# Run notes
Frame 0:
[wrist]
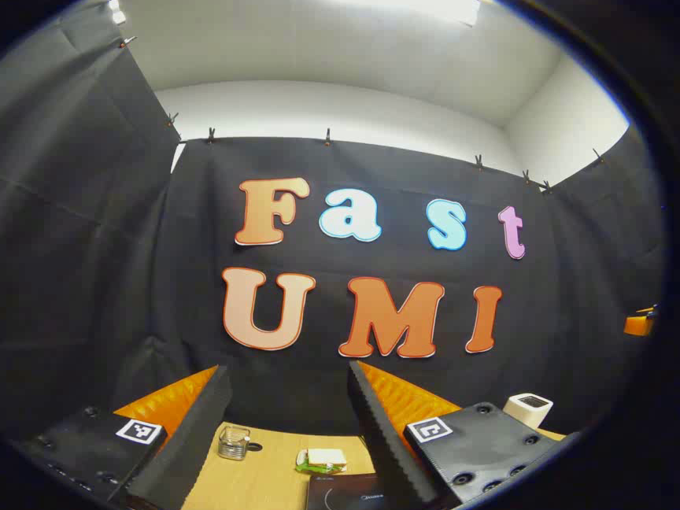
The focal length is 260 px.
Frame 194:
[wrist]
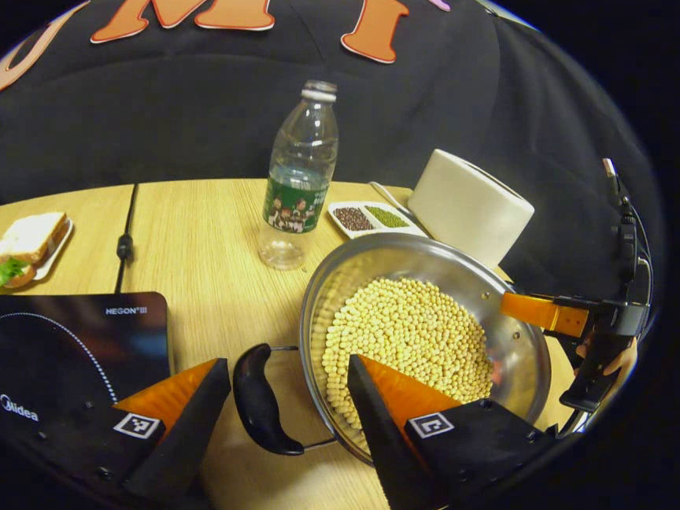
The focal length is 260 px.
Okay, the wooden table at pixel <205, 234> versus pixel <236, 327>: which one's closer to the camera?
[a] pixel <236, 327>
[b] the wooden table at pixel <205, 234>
[a]
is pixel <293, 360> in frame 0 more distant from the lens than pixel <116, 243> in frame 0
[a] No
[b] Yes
[b]
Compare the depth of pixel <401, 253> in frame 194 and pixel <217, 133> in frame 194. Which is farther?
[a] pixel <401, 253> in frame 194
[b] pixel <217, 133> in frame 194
[b]
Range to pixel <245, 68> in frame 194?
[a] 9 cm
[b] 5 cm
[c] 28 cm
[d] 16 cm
[c]
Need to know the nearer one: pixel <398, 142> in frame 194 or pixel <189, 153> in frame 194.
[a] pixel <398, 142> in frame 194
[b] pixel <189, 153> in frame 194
[b]
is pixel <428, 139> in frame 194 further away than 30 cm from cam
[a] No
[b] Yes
[b]
